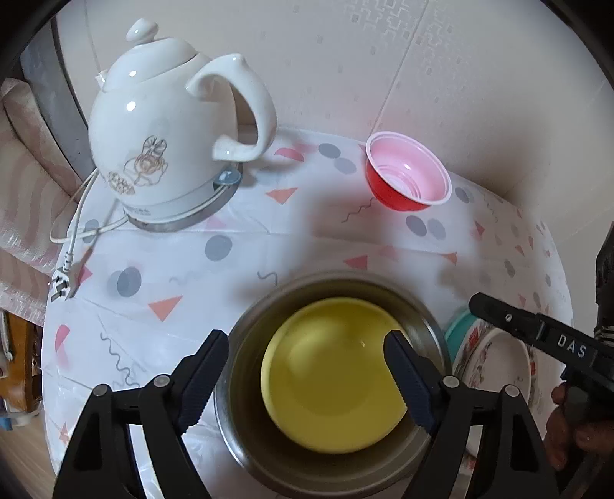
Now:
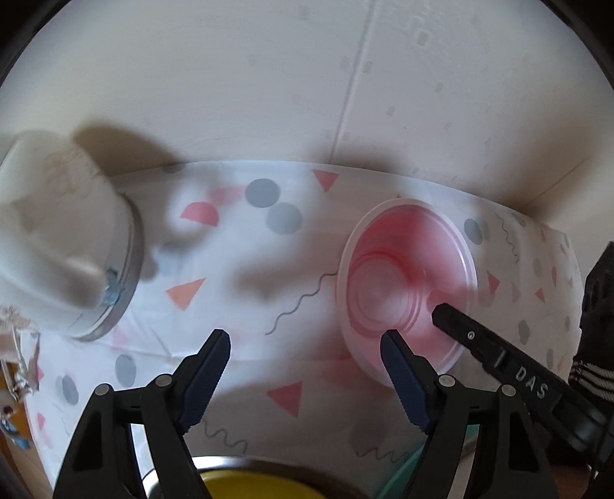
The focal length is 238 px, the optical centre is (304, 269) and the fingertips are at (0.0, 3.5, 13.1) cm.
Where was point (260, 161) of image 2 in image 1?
[324, 133]
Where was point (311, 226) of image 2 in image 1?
[361, 172]
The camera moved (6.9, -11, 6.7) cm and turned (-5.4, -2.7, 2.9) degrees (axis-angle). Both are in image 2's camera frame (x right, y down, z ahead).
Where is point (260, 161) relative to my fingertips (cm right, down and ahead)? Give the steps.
Same point in image 1: (324, 133)
Lens distortion: too large to triangulate
Depth by eye ~ 18.9 cm
Right of the camera ~ -3.9 cm
Down from the camera ~ -9.4 cm
Offset = (right, down, depth) - fingertips = (-3.9, -9.4, 18.9) - (0.0, 3.5, 13.1) = (-3.9, -12.9, 5.8) cm
Would the fingertips close on that exact spot? no
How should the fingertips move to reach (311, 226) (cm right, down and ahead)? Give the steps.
Same point in image 1: (361, 172)
Lens distortion: too large to triangulate
Depth by eye ~ 17.5 cm
Right of the camera = (x - centre x) * depth / focal length = (311 - 304) * 17.5 / 238 = 0.5 cm
Down from the camera = (y - centre y) * depth / focal length = (226 - 269) * 17.5 / 238 = -3.2 cm
Offset = (right, down, depth) - fingertips = (0.5, -3.2, 17.5) - (0.0, 3.5, 13.1) = (0.5, -6.7, 4.4) cm
Would the fingertips close on that exact spot? no
